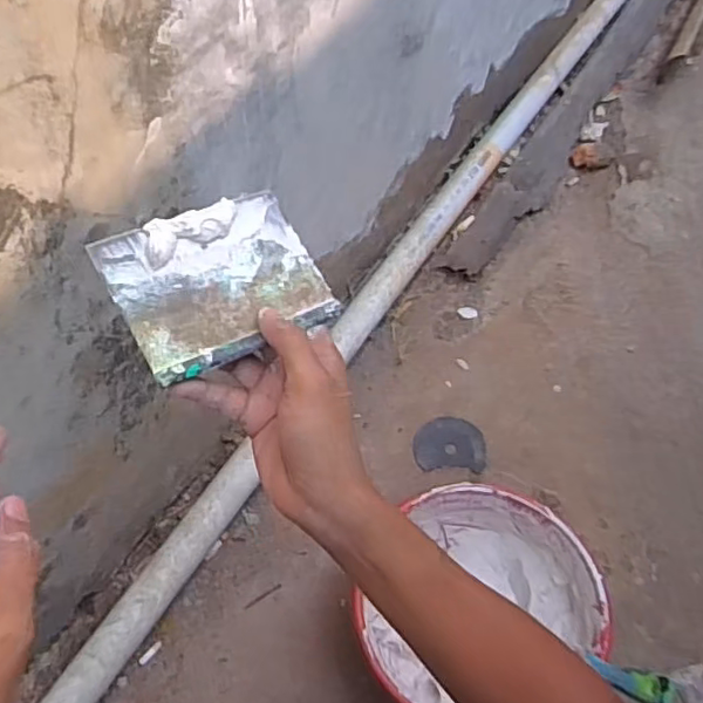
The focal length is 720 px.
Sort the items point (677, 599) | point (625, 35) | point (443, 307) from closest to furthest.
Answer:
1. point (677, 599)
2. point (443, 307)
3. point (625, 35)

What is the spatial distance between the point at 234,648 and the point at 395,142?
644 millimetres

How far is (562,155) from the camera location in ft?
4.045

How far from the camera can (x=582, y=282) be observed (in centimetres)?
109.4

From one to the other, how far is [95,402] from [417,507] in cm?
36.8

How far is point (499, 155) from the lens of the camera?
119.8cm

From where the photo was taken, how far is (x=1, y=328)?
48.6cm

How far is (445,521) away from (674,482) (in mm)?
307

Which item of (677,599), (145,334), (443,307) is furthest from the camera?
(443,307)

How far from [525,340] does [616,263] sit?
0.214 metres

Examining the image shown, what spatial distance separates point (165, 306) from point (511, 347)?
2.307 ft

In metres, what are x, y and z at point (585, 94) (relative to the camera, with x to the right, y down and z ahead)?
(0.409, -0.449, 1.305)

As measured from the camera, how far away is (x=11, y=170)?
0.436 metres

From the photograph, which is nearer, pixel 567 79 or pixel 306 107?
pixel 306 107

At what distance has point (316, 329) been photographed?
41.6 centimetres

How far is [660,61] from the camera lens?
1.396 m

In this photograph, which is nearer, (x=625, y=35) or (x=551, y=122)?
(x=551, y=122)

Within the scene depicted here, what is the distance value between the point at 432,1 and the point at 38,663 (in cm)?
85.5

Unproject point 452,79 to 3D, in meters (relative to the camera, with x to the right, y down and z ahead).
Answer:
(0.136, -0.367, 1.003)

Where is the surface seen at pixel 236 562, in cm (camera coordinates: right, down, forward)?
(-13.7, 25.1, 83.1)

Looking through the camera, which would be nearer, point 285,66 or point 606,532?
point 285,66

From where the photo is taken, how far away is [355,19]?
0.705m

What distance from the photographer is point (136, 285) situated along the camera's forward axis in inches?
15.30
